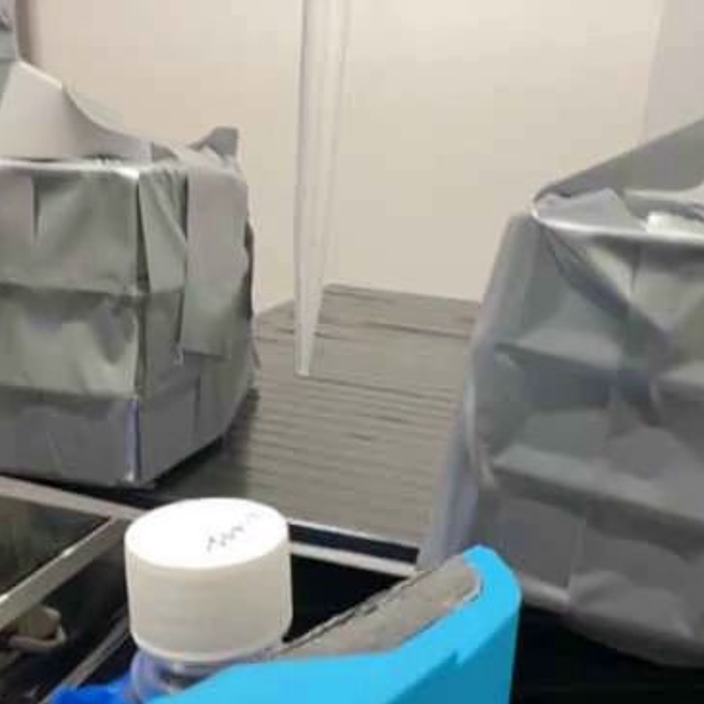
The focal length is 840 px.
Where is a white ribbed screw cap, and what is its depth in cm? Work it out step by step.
Position in the image: (207, 560)
Edge pixels: (128, 586), (288, 575)
Size in the image = sqrt((288 - 128)**2 + (586 - 575)**2) = 160 px
Actual size ~ 3.7 cm
Distance = focal length * actual size / size in the image = 840 * 3.7 / 160 = 19.4 cm
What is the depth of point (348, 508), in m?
0.318
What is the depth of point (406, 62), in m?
0.745
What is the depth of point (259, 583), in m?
0.196
